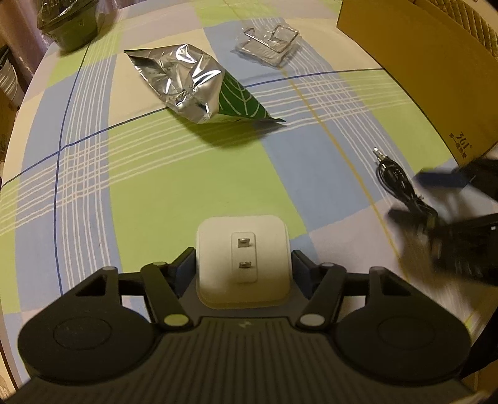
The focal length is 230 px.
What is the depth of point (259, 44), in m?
0.245
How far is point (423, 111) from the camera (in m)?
0.242
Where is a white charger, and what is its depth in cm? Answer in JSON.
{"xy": [244, 269], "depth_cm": 13.1}
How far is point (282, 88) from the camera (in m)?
0.244
